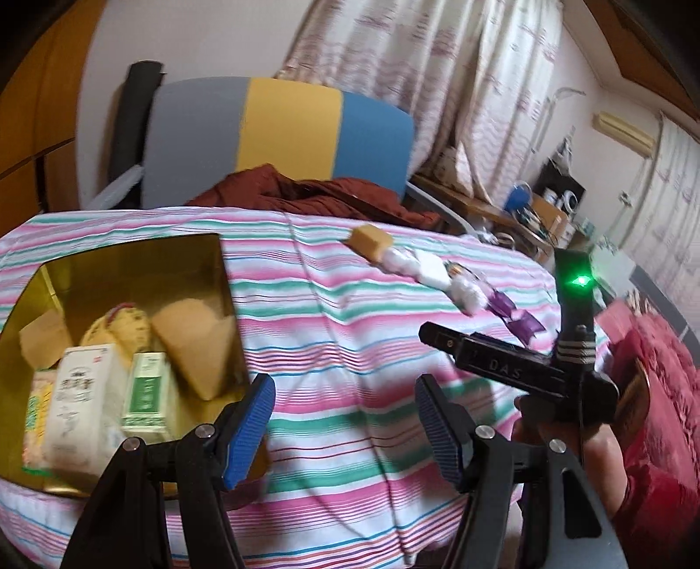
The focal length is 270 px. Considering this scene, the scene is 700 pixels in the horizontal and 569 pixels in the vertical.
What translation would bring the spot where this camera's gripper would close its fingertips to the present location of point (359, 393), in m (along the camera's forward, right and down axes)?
(0.103, 0.015, 0.043)

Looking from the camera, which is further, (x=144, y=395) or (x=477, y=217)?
(x=477, y=217)

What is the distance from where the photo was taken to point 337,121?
89.0 cm

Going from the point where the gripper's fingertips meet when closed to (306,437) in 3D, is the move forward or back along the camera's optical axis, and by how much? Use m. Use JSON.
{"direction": "forward", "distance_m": 0.055}

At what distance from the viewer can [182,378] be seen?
193 mm

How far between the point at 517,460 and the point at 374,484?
0.452ft

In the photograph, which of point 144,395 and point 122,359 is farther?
point 122,359

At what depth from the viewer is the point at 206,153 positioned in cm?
76.9

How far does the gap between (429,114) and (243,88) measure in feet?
2.937

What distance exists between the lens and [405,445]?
198mm

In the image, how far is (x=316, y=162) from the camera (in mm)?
941

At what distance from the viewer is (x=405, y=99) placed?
1.022 meters

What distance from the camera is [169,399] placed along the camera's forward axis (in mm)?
152

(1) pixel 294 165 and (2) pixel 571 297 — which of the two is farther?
(1) pixel 294 165

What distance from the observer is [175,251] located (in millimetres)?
275

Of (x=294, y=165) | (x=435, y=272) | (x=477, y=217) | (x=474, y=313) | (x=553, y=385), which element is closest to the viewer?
(x=553, y=385)

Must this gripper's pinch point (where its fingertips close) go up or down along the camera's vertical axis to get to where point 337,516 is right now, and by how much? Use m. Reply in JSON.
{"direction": "down", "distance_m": 0.108}

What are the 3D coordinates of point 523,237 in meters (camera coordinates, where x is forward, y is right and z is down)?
(1.707, 1.392, -0.539)

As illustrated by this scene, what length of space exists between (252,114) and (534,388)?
1.079 meters

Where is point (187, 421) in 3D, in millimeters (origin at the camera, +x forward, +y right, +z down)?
(170, -122, 89)

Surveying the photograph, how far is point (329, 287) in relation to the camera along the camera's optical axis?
35.9 centimetres

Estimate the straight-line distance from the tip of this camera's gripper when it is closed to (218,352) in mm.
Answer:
110

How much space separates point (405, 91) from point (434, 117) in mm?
207

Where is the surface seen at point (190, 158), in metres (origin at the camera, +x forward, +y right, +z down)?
(0.752, -0.559, -0.538)

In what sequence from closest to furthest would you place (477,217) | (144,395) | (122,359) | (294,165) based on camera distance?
(144,395), (122,359), (294,165), (477,217)

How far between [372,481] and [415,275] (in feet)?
1.057

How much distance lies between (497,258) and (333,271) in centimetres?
53.0
